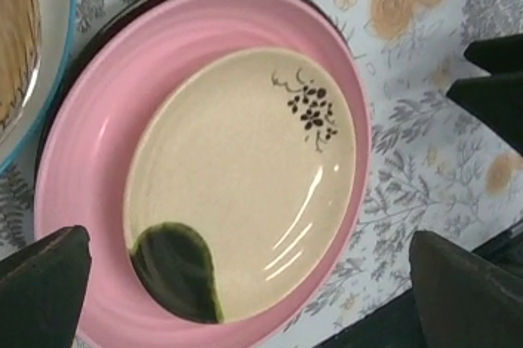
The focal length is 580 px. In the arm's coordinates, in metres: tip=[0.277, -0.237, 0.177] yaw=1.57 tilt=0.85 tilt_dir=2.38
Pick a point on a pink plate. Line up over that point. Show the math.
Pink plate: pixel (208, 22)
Going straight down, the gripper lands at: (71, 148)
Offset right in the image ≈ 0.070 m
Offset up in the image ≈ 0.048 m
Image right, in the arm's axes = (cos(yaw), sin(yaw)) = (cos(1.57), sin(1.57)) = (0.001, 1.000)
Image up, in the arm's axes = (-sin(yaw), cos(yaw)) = (-1.000, 0.001)
Move = offset right × image right + offset up × image up = 0.070 × (0.001, 1.000) + 0.048 × (-1.000, 0.001) = (-0.048, 0.070) m
Goal = tip + move = (0.277, -0.237) + (-0.048, 0.070) = (0.229, -0.167) m
Length of the move = √((-0.048)² + 0.070²) = 0.085 m
Lined up to begin with (within 0.02 m)? 0.085 ≥ 0.02, so no
